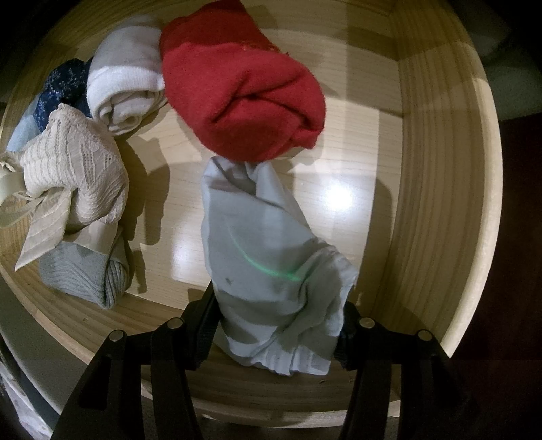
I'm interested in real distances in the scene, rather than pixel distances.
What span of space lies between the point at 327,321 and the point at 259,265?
0.131ft

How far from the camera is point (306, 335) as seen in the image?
0.090m

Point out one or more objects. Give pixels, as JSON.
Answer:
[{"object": "red roll", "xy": [244, 98]}]

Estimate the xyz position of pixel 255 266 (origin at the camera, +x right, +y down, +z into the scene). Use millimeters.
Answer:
(-7, 17, 96)

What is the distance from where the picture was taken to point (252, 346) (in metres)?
0.098

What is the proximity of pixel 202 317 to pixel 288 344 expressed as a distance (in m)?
0.044

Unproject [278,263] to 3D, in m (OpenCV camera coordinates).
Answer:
(0.004, 0.016, 0.095)

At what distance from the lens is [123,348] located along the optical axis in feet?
0.200

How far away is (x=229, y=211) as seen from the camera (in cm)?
9.4

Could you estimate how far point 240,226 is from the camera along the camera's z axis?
0.311ft

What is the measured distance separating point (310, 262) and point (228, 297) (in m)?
0.042

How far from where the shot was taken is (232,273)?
0.313ft

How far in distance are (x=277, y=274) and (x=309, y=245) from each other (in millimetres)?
20

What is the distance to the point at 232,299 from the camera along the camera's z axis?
96 millimetres

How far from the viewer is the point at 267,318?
3.80 inches
